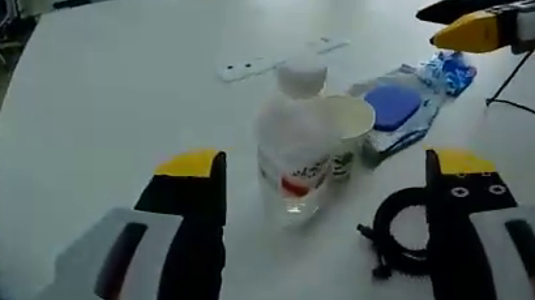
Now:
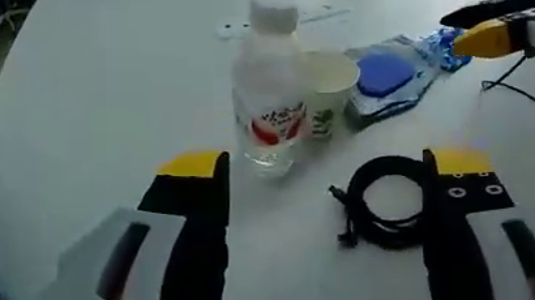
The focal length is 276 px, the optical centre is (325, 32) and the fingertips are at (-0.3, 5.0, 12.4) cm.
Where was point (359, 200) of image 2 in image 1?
[386, 235]
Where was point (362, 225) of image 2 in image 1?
[392, 258]
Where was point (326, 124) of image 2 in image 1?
[346, 166]
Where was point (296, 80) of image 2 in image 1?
[319, 129]
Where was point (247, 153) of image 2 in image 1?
[273, 205]
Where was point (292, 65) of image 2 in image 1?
[314, 116]
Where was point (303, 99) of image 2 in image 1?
[328, 150]
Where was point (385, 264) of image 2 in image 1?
[417, 292]
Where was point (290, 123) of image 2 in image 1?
[319, 175]
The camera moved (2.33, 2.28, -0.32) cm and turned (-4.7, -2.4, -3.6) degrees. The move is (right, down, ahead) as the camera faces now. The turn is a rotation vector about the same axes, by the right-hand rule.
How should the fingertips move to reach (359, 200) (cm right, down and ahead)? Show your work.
Match in image 1: (386, 235)
Lens distortion: too large to triangulate
Depth ≈ 21.3 cm
Right of the camera ≈ 3.0 cm
Down from the camera ≈ 15.1 cm
Offset = (right, down, depth) - fingertips = (3.0, 15.1, 21.3) - (-0.3, 5.0, 12.4) = (3.3, 10.1, 8.9) cm
Between the fingers? no
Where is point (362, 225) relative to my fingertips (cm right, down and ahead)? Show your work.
Match in image 1: (392, 258)
Lens distortion: too large to triangulate
Depth ≈ 19.5 cm
Right of the camera ≈ 3.1 cm
Down from the camera ≈ 16.7 cm
Offset = (right, down, depth) - fingertips = (3.1, 16.7, 19.5) - (-0.3, 5.0, 12.4) = (3.4, 11.7, 7.1) cm
Between the fingers? no
